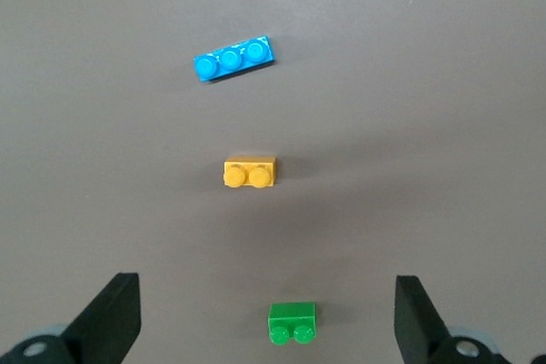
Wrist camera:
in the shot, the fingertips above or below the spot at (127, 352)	above
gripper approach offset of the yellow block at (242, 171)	37.8 centimeters
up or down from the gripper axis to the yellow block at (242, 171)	down
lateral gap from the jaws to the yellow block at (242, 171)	left by 5.8 centimeters
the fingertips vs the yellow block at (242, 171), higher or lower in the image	lower
